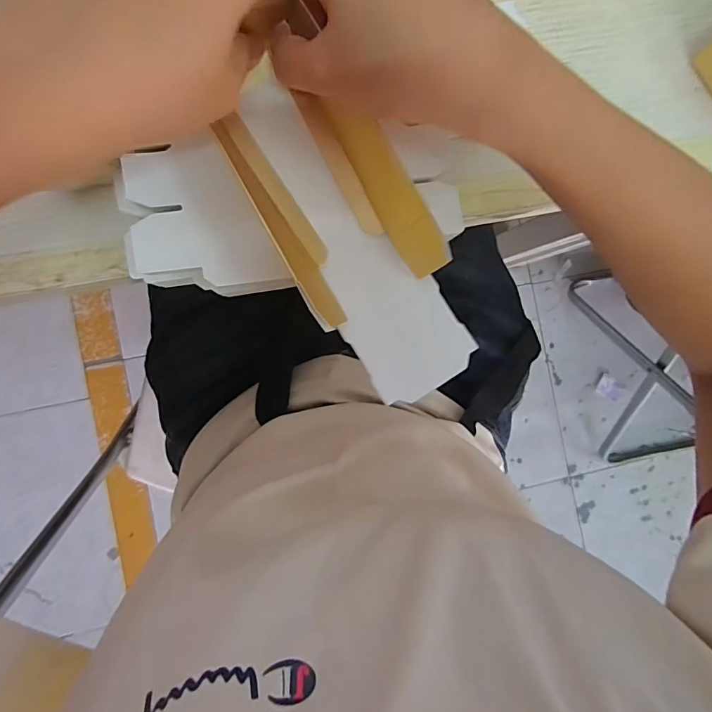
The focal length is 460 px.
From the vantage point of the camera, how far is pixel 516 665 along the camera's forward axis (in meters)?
0.186

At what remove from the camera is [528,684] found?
18.1 centimetres

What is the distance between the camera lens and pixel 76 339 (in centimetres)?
94.2

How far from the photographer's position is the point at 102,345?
94.3 centimetres

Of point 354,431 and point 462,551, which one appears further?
point 354,431

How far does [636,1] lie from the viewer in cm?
28.2

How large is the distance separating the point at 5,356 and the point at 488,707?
1.040 metres

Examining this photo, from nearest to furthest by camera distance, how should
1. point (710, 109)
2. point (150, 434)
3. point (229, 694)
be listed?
1. point (229, 694)
2. point (710, 109)
3. point (150, 434)

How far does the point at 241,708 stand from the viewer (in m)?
0.167

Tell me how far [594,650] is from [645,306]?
0.501 feet

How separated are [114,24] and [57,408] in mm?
963

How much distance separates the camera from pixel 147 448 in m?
0.550

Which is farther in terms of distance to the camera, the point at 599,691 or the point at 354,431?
the point at 354,431

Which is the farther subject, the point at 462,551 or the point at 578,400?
the point at 578,400

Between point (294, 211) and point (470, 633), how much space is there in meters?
0.201

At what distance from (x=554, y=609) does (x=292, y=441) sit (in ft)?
0.590

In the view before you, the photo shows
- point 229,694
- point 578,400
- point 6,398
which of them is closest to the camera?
point 229,694

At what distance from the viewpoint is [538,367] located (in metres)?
1.045

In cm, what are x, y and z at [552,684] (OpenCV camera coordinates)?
(7.4, 12.3, 17.9)

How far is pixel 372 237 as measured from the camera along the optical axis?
0.725ft

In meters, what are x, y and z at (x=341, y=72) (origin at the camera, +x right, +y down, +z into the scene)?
(-0.006, -0.109, 0.169)

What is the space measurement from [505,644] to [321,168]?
225mm

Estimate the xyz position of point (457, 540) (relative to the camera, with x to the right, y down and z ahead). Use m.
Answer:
(0.051, 0.092, 0.235)
